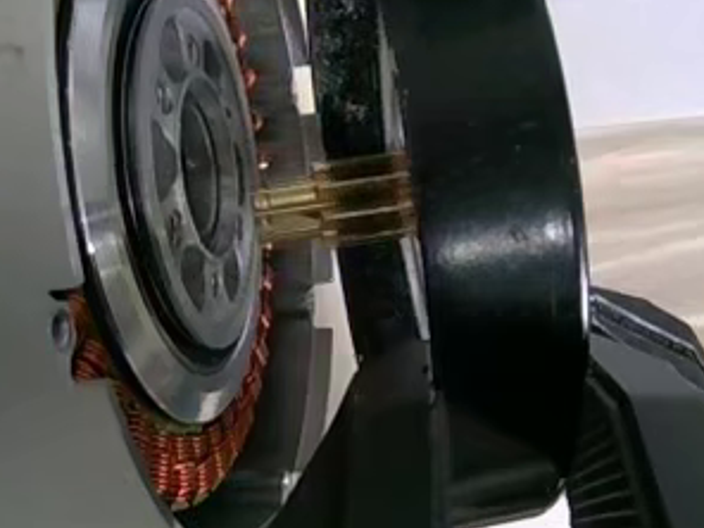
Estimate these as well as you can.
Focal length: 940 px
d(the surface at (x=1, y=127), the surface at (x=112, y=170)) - 0.8 in.
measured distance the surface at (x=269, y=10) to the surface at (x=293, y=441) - 2.7 in.
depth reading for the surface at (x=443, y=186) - 3.1 in.
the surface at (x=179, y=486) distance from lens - 4.7 in.
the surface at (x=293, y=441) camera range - 6.0 in.
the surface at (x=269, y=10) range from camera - 5.9 in.
